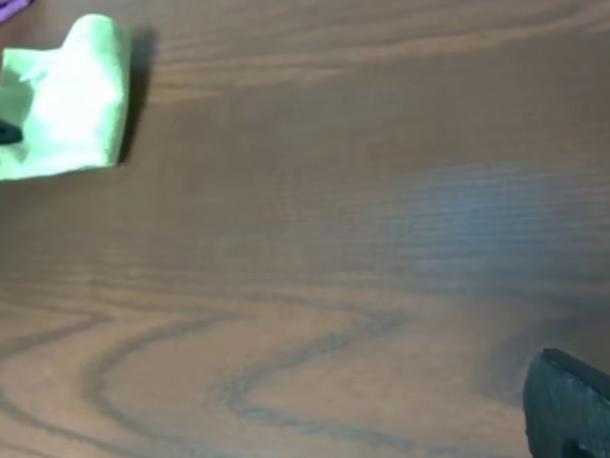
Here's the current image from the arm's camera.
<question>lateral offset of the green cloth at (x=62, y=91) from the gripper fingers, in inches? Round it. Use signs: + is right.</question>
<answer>-6</answer>
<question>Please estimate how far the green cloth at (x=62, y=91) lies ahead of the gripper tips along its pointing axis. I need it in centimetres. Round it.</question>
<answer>37</answer>
